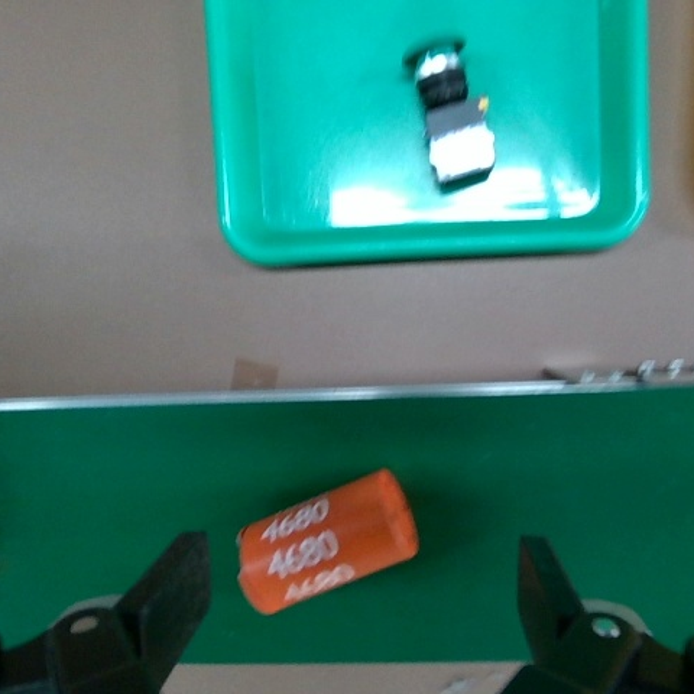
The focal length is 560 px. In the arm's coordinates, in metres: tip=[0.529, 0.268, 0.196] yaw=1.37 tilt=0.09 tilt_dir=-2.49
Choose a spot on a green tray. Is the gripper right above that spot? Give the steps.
Green tray: at (323, 169)
Where the gripper would land: (399, 448)
Gap right in the picture ≈ -0.050 m
Gap up in the picture ≈ 0.162 m
Picture right, in the arm's axes = (cos(yaw), sin(yaw)) = (cos(1.37), sin(1.37)) = (0.199, 0.980)
Picture up, in the arm's axes = (-sin(yaw), cos(yaw)) = (-0.980, 0.199)
Move = gap right × picture right + gap up × picture up = -0.050 × (0.199, 0.980) + 0.162 × (-0.980, 0.199) = (-0.169, -0.017) m
Target = tip + move = (0.529, 0.268) + (-0.169, -0.017) = (0.360, 0.251) m
Distance to move = √((-0.169)² + (-0.017)²) = 0.170 m
Lined up (within 0.02 m)? 0.170 ≥ 0.02, so no
